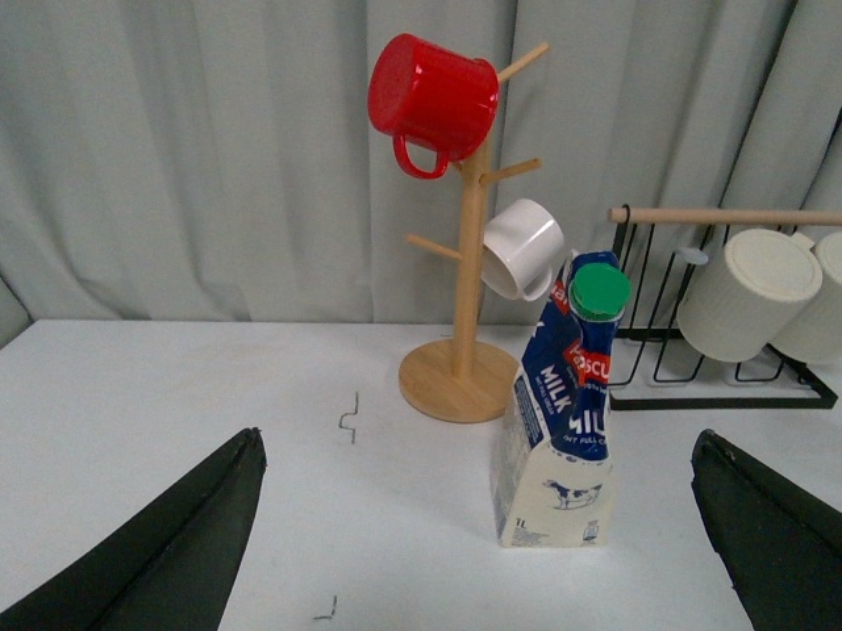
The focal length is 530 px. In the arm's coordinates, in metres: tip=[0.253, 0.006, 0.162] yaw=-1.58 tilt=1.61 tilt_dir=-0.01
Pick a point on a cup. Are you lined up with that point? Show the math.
Cup: pixel (430, 95)
Spot straight below the gripper: below the picture
Offset right in the picture ≈ -0.004 m
Offset up in the picture ≈ 0.304 m
Picture right, in the arm's axes = (cos(yaw), sin(yaw)) = (cos(-1.58), sin(-1.58)) = (-0.009, -1.000)
Picture up, in the arm's axes = (-sin(yaw), cos(yaw)) = (1.000, -0.009)
Move = offset right × picture right + offset up × picture up = -0.004 × (-0.009, -1.000) + 0.304 × (1.000, -0.009) = (0.304, 0.001) m
Goal = tip + move = (0.253, 0.006) + (0.304, 0.001) = (0.557, 0.007) m
Length of the move = √(0.304² + 0.001²) = 0.304 m
Lined up (within 0.02 m)? 0.304 ≥ 0.02, so no
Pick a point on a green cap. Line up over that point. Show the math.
Green cap: pixel (600, 288)
Spot straight below the gripper: below the picture
Offset right in the picture ≈ 0.090 m
Offset up in the picture ≈ 0.180 m
Picture right, in the arm's axes = (cos(yaw), sin(yaw)) = (cos(-1.58), sin(-1.58)) = (-0.009, -1.000)
Picture up, in the arm's axes = (-sin(yaw), cos(yaw)) = (1.000, -0.009)
Move = offset right × picture right + offset up × picture up = 0.090 × (-0.009, -1.000) + 0.180 × (1.000, -0.009) = (0.179, -0.092) m
Goal = tip + move = (0.253, 0.006) + (0.179, -0.092) = (0.432, -0.086) m
Length of the move = √(0.179² + (-0.092)²) = 0.201 m
Lined up to begin with (within 0.02 m)? 0.201 ≥ 0.02, so no
